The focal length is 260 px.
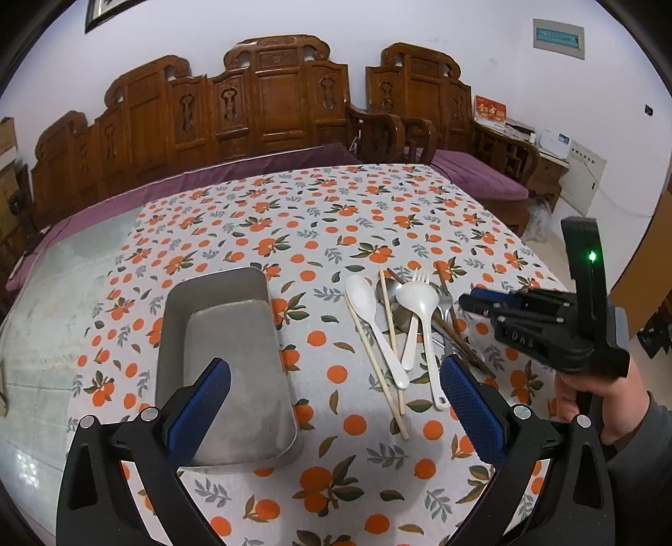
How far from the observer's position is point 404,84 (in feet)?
3.45

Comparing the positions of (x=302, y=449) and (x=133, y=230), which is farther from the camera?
(x=133, y=230)

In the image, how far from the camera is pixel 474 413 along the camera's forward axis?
0.08 metres

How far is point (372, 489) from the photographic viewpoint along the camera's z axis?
17.1cm

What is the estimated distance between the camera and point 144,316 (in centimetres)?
29.2

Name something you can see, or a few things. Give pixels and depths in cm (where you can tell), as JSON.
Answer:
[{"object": "orange-print tabletop", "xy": [336, 210], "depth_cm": 48.2}, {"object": "empty metal tray", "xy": [231, 357]}]

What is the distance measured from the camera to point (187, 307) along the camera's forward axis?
0.928 feet

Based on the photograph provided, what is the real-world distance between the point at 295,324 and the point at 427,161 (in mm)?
783

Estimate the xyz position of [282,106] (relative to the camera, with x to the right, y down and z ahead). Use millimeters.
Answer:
(-257, -870, 1010)

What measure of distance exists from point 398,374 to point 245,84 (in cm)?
134.1

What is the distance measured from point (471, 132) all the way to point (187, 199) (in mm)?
1575

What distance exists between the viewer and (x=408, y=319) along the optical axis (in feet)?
0.95

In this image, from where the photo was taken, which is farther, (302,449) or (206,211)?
(206,211)

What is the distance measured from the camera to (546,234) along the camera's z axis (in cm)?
131.3

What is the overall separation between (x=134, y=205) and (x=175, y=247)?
74.3 centimetres

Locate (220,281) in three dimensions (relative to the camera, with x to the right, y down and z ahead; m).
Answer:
(-0.136, -0.005, 0.284)

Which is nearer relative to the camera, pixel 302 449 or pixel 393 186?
pixel 302 449

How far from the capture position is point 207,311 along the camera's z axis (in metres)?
0.30
